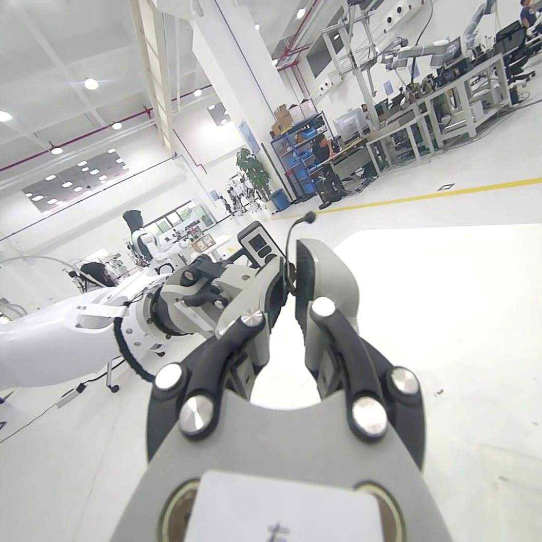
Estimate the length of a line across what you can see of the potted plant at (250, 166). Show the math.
Real size ≈ 126.6 cm
Edge pixels: (239, 151), (270, 193)
Size in the image = √((270 − 239)² + (193 − 151)²) = 52 px
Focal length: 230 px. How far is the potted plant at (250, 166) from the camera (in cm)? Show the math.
Distance = focal length × real size / size in the image = 230 × 126.6 / 52 = 560.0 cm
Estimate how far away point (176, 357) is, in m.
2.246
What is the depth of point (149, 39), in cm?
422.8
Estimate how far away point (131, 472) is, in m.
1.291
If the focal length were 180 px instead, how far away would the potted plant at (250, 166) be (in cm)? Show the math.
Distance = focal length × real size / size in the image = 180 × 126.6 / 52 = 438.2 cm
